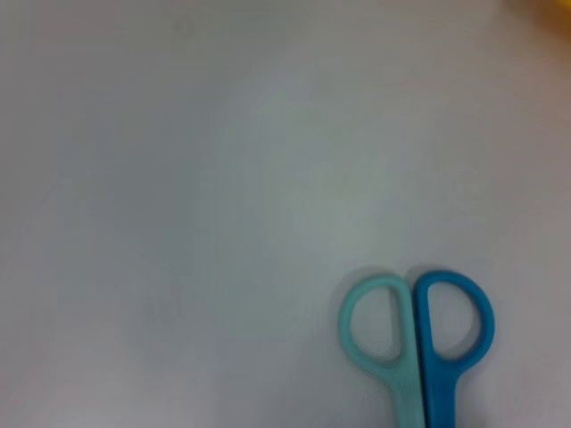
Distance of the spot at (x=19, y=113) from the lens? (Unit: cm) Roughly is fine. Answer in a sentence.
Looking through the camera, the spot at (x=19, y=113) is about 22 cm away.
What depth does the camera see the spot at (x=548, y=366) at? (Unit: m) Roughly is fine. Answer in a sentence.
Measured from the camera, the spot at (x=548, y=366) is 0.19 m away.
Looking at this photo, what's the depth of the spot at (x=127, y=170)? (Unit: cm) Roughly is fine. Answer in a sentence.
The camera is separated from the spot at (x=127, y=170) by 21 cm.
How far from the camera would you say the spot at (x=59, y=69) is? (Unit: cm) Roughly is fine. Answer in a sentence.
The camera sees the spot at (x=59, y=69) at a depth of 22 cm.
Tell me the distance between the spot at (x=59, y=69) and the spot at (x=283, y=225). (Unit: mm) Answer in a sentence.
The real-world distance between the spot at (x=59, y=69) and the spot at (x=283, y=225) is approximately 111 mm.
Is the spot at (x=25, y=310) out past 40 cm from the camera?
no
